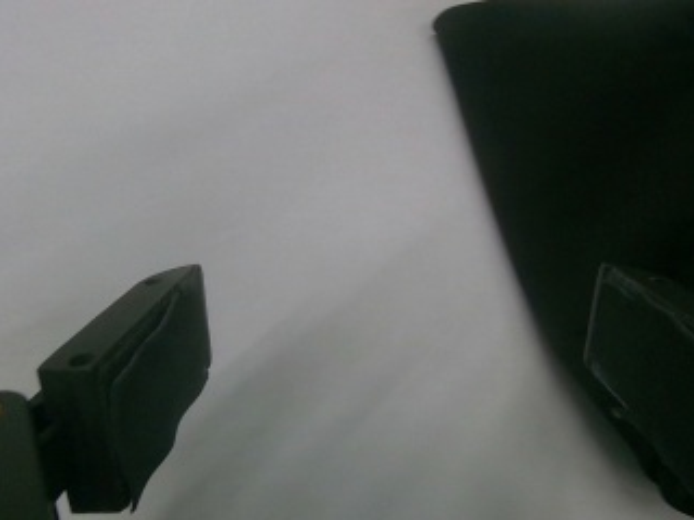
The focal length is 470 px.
Is the surface at (124,417) located more distant from the camera compared to the surface at (165,222)? Reply YES or NO.

NO

From the black cloth at (651,163), how far is the surface at (423,141)? Answer in a sentence.

They're about 9.0 cm apart.

How far off is the black cloth at (651,163) from whoever took this picture? Answer in a sentence.

The black cloth at (651,163) sits about 18.2 cm away.

I'd like to know the distance between the surface at (165,222) and the surface at (692,237). Tell me briefly.

Best guess: 18.5 cm.

Is the surface at (243,81) less than 40 cm from the camera? Reply YES or NO.

YES

Please report the distance between the lens and the surface at (33,68). Tell me briefly.

Roughly 16.6 cm.

Give an estimate of the distance between the surface at (243,81) and the surface at (33,68). Tell me briefly.

Roughly 7.3 cm.

